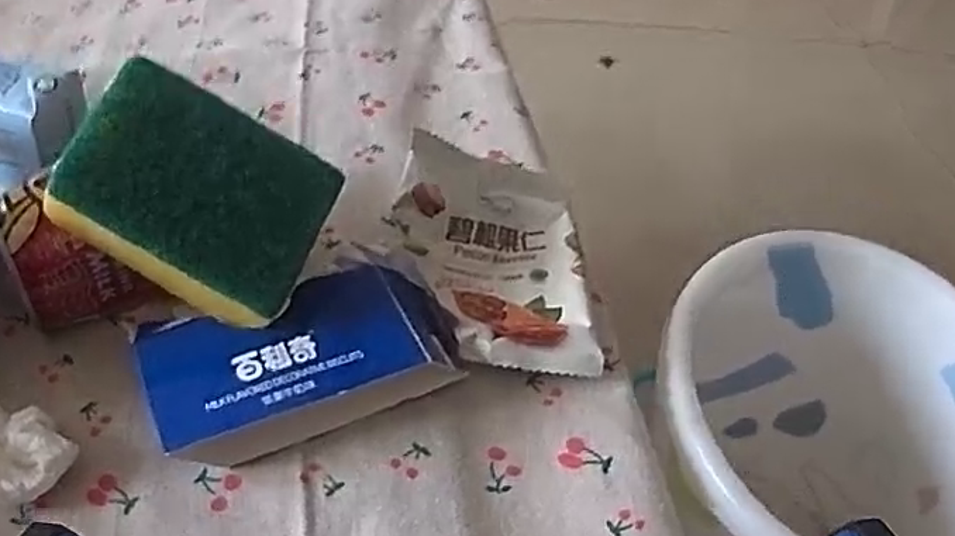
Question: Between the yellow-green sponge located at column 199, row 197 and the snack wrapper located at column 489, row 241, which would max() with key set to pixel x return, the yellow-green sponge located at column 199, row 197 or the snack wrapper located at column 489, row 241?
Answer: the snack wrapper

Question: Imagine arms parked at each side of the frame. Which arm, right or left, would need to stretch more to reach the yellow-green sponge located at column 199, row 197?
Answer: right

